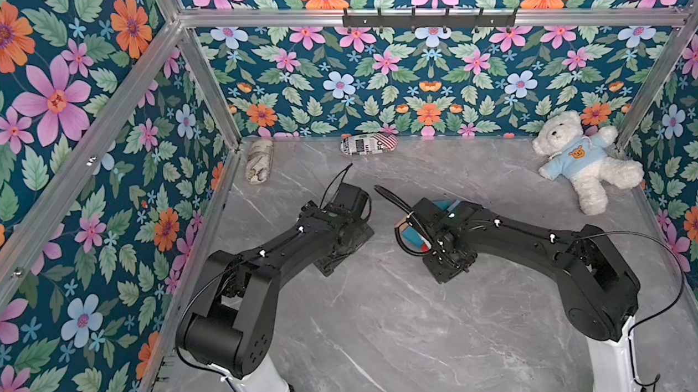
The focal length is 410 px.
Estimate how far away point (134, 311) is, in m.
0.847
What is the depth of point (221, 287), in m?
0.503
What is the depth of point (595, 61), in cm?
107.2
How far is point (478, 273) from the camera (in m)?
0.954
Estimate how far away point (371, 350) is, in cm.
85.1
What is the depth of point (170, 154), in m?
0.967
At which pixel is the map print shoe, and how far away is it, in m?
(261, 150), 1.153 m
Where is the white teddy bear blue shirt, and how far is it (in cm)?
(576, 153), 107.7 cm
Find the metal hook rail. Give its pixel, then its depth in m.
(447, 20), 0.933 m
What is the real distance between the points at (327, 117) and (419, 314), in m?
0.627
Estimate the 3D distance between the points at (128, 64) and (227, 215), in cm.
41.8
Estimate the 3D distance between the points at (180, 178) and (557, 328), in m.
0.955
